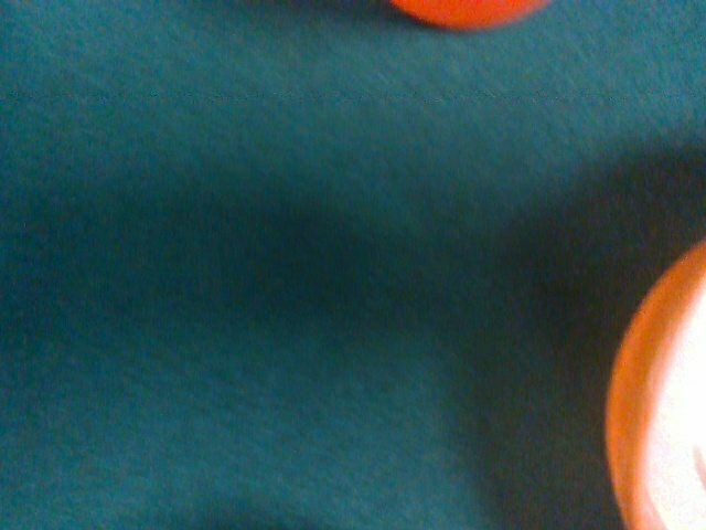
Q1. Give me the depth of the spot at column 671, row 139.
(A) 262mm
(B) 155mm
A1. B

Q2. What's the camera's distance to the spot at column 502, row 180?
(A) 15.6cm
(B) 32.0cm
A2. A

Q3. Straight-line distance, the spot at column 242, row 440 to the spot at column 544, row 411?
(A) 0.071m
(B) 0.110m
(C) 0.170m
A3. A

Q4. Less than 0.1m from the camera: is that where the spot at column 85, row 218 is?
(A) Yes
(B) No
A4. B

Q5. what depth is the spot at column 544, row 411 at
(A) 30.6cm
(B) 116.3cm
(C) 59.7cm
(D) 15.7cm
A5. D

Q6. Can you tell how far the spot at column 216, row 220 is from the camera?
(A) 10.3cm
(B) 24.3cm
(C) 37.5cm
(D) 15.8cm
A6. D

